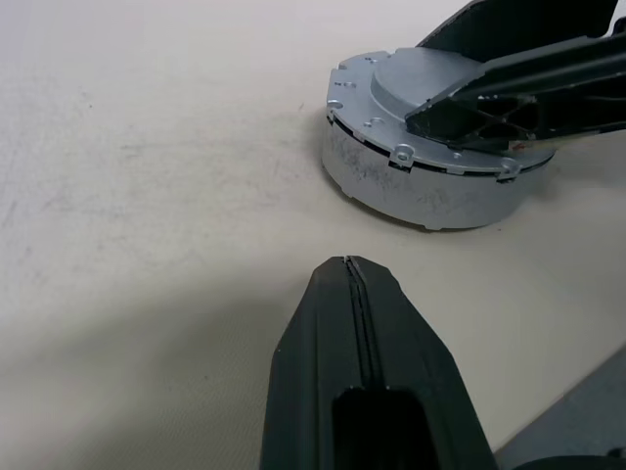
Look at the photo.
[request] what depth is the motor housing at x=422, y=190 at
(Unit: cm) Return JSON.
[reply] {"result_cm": 13.3}
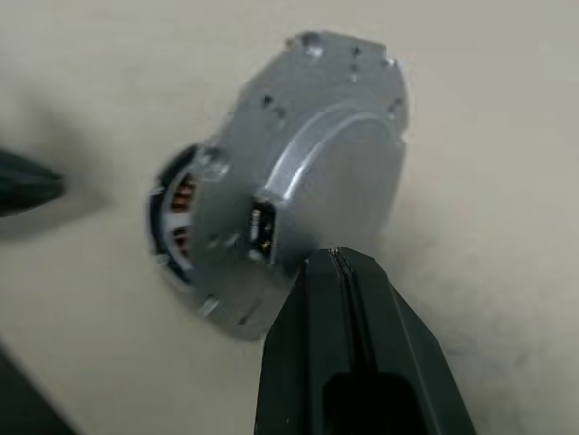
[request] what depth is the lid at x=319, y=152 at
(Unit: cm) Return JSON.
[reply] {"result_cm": 9.0}
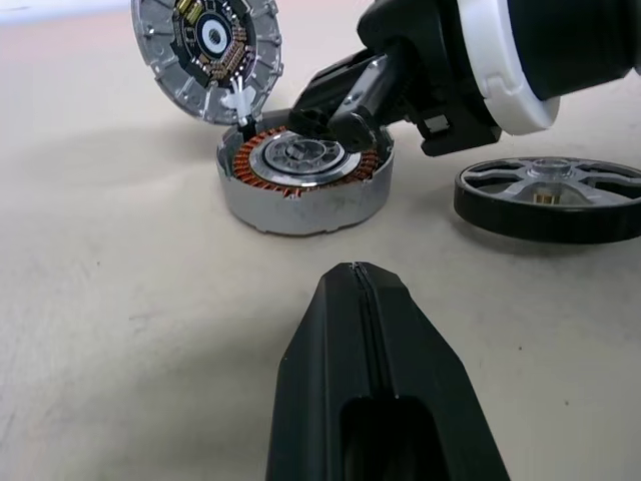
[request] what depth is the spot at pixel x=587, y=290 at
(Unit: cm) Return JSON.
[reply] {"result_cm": 16.3}
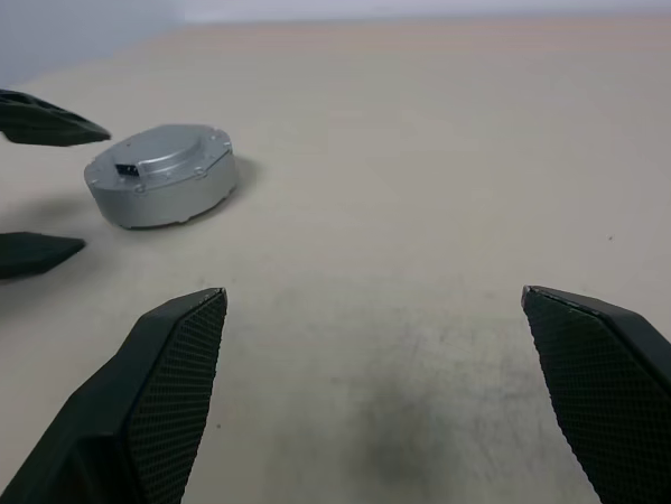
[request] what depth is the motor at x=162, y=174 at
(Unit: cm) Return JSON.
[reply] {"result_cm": 25.1}
